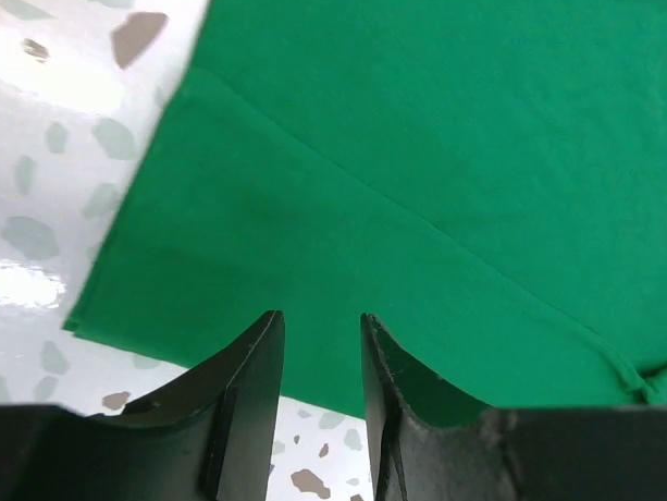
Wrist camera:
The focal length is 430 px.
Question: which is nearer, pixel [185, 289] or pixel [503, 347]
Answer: pixel [185, 289]

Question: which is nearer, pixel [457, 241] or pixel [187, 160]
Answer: pixel [187, 160]

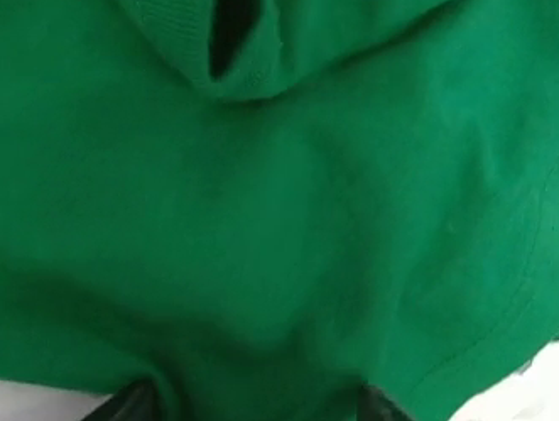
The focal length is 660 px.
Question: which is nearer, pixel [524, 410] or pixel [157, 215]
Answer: pixel [157, 215]

